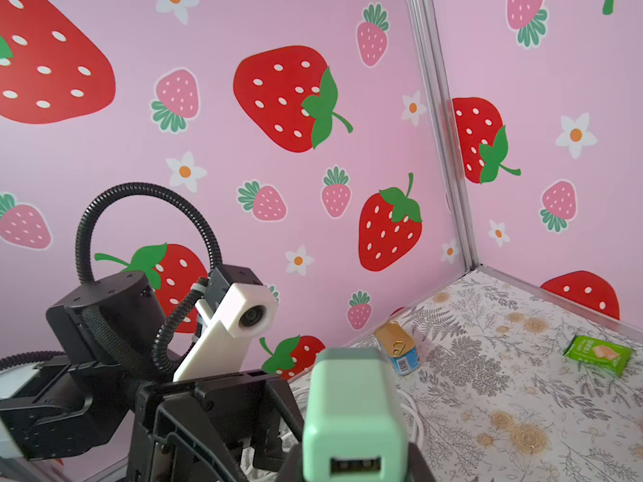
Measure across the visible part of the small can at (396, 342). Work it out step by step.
Actual span ≈ 10.2 cm
Edges: (385, 324), (414, 370)
Span in pixels = √((414 - 385)² + (370 - 324)²) = 54 px
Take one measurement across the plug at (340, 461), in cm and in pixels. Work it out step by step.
Actual span ≈ 2.5 cm
Edges: (302, 461), (407, 461)
Span in pixels = 407 - 302 = 105 px
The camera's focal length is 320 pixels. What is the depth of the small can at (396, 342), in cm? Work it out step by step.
Distance = focal length × actual span / span in pixels = 320 × 10.2 / 54 = 60.4 cm
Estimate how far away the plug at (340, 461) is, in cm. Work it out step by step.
Distance = focal length × actual span / span in pixels = 320 × 2.5 / 105 = 7.6 cm
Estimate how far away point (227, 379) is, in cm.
25.2
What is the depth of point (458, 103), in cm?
67.4
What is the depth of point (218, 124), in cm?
57.0
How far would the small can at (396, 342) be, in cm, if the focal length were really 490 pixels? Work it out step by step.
Distance = focal length × actual span / span in pixels = 490 × 10.2 / 54 = 92.6 cm
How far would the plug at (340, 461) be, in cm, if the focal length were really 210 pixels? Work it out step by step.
Distance = focal length × actual span / span in pixels = 210 × 2.5 / 105 = 5.0 cm
